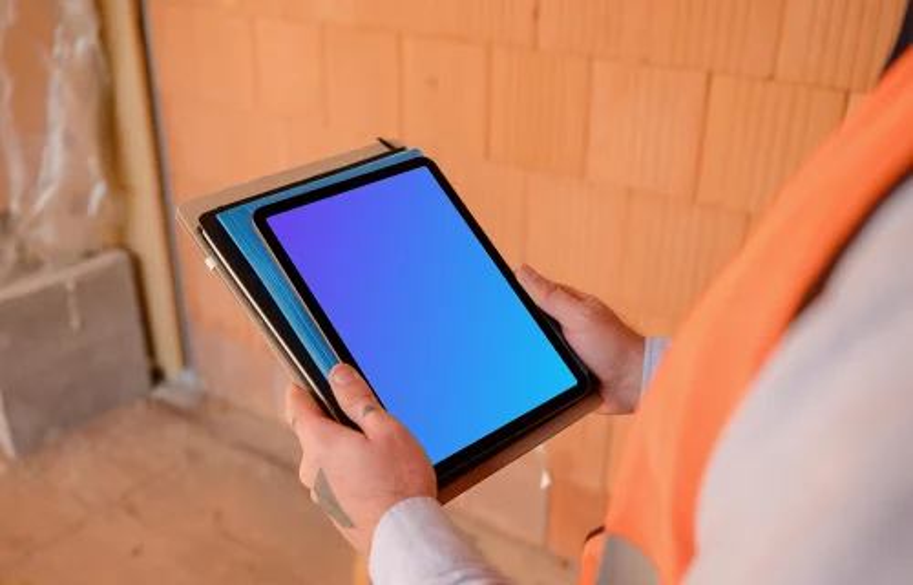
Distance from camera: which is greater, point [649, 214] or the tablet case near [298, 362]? Point [649, 214], by depth.
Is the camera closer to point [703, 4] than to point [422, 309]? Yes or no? No.
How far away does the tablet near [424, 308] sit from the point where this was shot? Depth: 39 inches.
